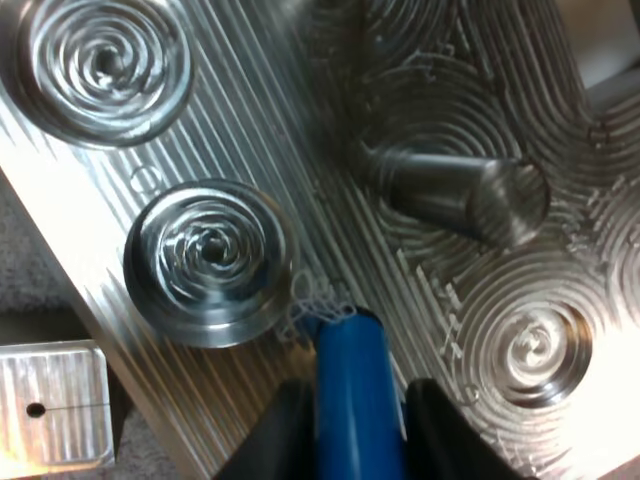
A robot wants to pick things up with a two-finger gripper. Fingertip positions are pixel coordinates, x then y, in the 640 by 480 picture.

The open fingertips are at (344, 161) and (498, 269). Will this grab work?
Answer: Yes

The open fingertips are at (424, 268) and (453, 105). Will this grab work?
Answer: Yes

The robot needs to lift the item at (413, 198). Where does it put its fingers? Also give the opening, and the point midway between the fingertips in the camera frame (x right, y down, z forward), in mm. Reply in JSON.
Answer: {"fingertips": [[420, 273], [466, 102]], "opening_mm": 40, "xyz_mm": [26, -14, 139]}

